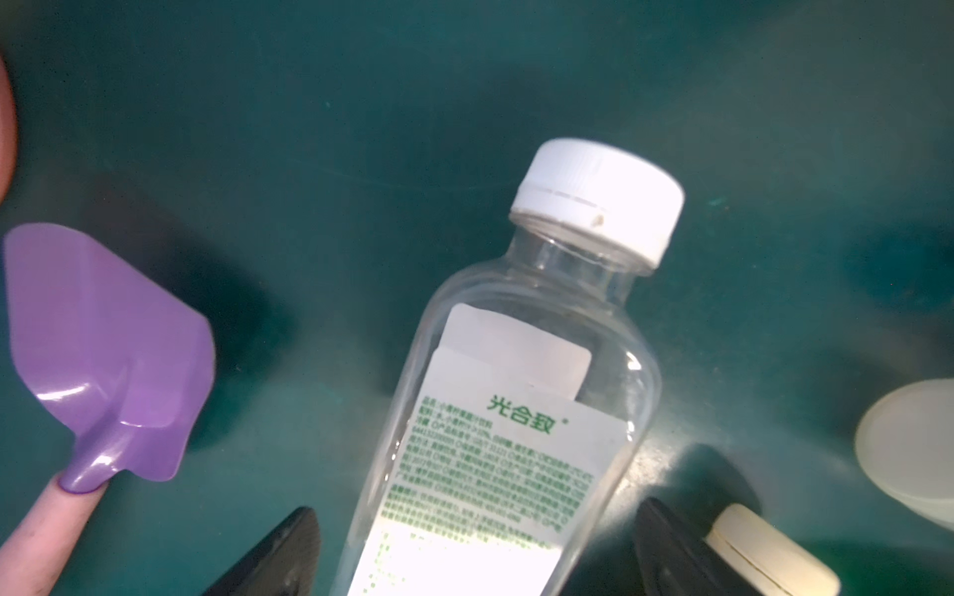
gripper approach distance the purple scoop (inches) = 1.6
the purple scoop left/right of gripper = left
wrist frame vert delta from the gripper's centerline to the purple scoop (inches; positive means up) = +1.2
